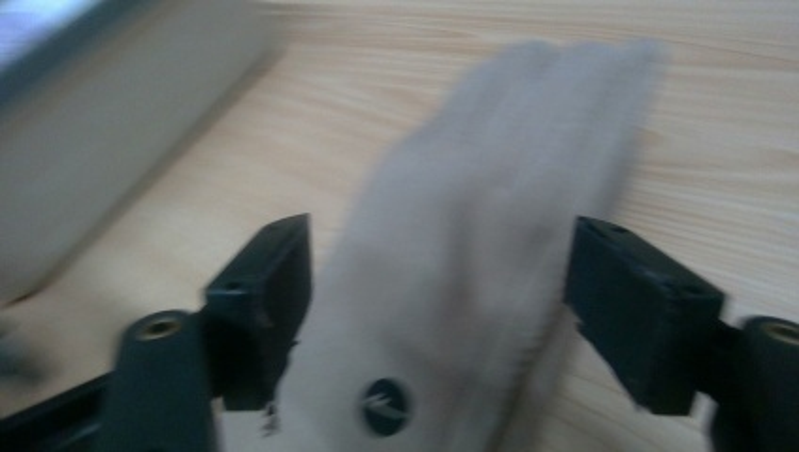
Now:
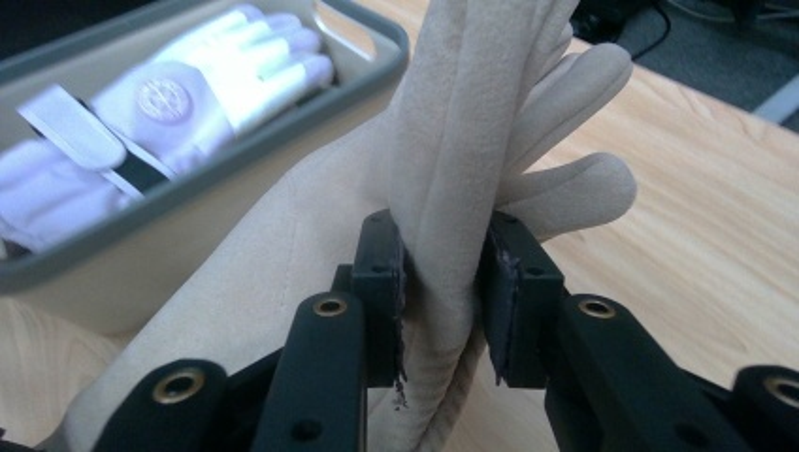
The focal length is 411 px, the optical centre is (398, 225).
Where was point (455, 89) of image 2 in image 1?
moved
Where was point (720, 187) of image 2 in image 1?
out of view
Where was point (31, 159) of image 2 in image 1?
out of view
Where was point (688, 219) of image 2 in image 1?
out of view
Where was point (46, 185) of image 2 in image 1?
out of view
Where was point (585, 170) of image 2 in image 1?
moved
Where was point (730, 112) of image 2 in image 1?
out of view
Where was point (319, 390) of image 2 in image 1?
on the gripper
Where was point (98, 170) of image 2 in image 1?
out of view
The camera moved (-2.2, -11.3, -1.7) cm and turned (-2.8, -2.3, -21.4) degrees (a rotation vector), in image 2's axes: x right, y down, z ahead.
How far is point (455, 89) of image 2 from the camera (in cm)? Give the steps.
In image 1: it moved, so can't triangulate
Estimated depth ≈ 7.6 cm
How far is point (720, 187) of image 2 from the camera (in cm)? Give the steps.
In image 1: out of view, so can't triangulate
Estimated depth ≈ 27.9 cm
